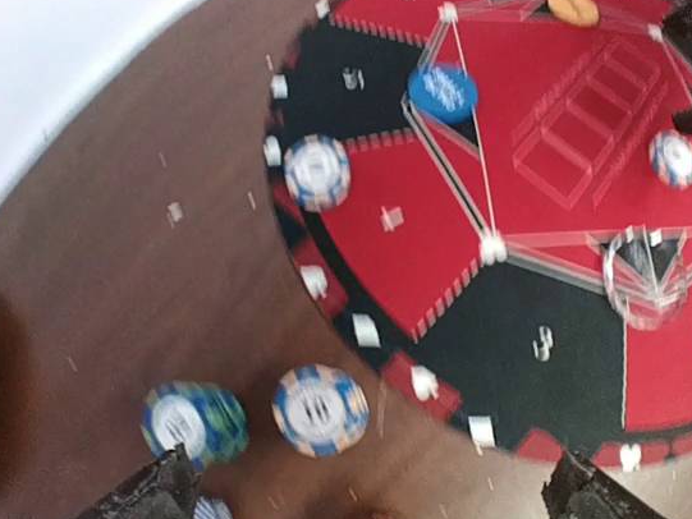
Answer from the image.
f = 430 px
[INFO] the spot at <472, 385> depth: 21.7 centimeters
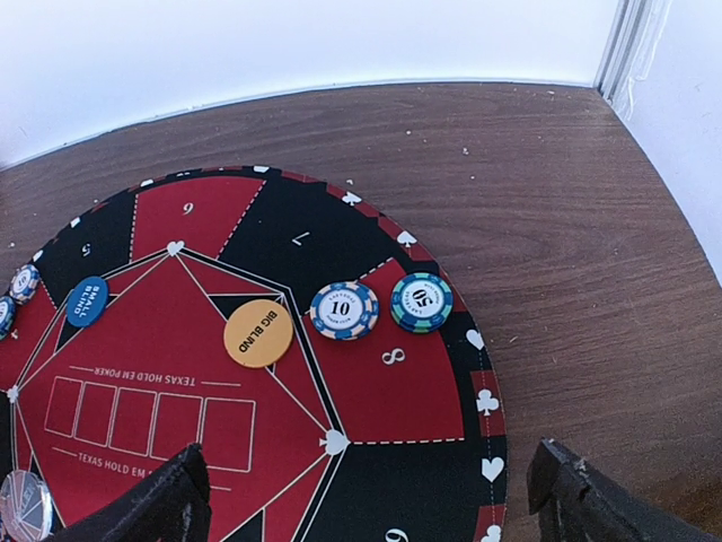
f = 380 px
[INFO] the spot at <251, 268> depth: 27.8 centimeters
